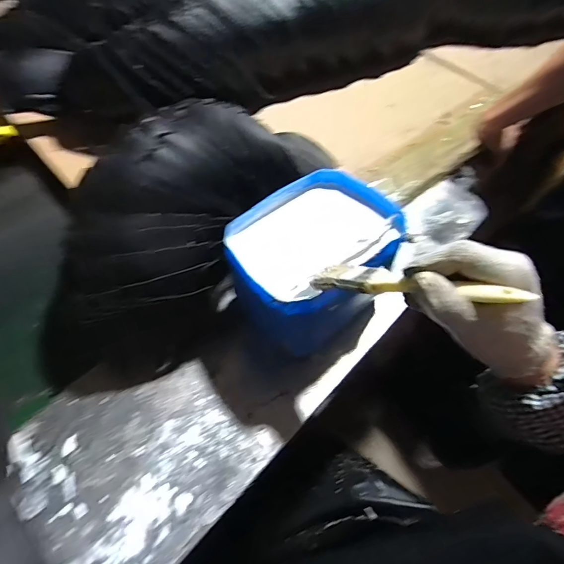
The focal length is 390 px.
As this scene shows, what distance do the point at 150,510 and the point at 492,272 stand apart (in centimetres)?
36.7

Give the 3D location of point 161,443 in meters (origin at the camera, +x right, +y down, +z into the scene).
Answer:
(-0.126, 0.169, 0.404)

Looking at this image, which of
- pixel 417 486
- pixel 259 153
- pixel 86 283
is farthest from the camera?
pixel 417 486

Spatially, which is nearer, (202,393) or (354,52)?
(202,393)

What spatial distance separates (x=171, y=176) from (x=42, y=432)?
1.002 feet

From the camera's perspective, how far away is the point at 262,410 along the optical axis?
17.02 inches

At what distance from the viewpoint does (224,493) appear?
0.382 metres

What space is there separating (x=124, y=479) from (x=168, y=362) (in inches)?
4.85

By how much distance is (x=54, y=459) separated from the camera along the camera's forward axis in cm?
39.1

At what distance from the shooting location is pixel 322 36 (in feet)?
2.331

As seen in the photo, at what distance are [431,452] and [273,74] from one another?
1015 millimetres

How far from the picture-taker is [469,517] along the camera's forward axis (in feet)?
0.951

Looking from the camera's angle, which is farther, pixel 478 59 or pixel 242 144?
pixel 478 59

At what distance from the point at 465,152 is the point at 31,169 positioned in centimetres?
75.1

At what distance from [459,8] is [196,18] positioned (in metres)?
0.625

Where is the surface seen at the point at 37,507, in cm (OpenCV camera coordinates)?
(-23.0, 21.2, 36.4)

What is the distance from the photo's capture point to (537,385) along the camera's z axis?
29.9 centimetres

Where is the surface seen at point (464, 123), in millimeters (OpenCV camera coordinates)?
(357, -310, 754)

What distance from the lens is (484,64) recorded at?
0.968 metres

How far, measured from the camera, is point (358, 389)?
3.655 feet

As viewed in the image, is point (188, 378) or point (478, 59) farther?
point (478, 59)

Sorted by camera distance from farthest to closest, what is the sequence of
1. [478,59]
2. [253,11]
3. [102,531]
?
[478,59]
[253,11]
[102,531]

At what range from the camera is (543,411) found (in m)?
0.290
